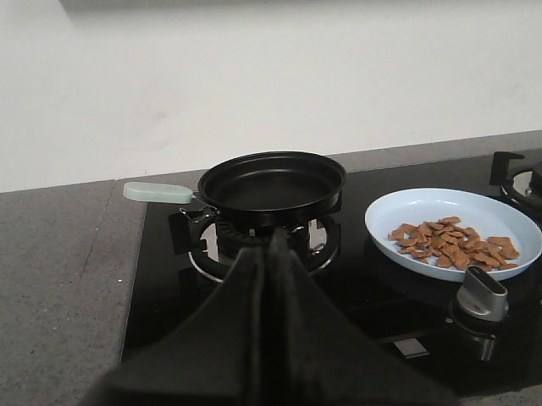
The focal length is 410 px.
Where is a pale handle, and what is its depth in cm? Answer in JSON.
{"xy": [136, 190], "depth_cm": 37.5}
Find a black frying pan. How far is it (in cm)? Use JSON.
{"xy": [268, 189], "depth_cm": 50.3}
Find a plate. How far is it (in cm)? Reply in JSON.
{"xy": [415, 206], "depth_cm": 54.3}
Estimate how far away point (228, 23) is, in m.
0.644
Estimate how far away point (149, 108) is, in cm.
67.6
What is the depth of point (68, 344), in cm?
37.4
